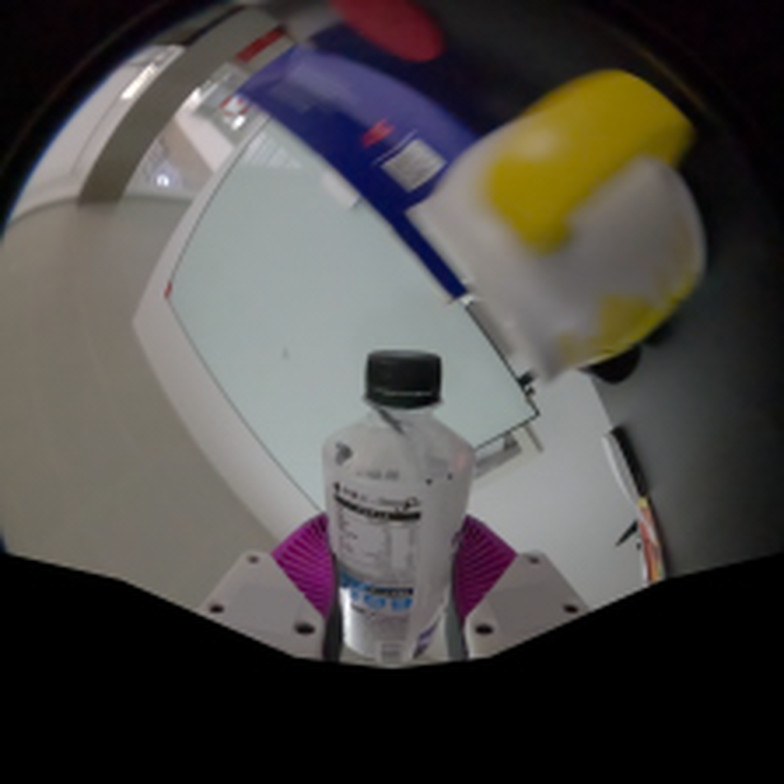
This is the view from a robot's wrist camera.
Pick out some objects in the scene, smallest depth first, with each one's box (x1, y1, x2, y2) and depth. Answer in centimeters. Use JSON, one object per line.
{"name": "red object", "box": [364, 119, 392, 147], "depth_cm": 18.3}
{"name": "whiteboard", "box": [172, 119, 536, 508], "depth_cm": 81.2}

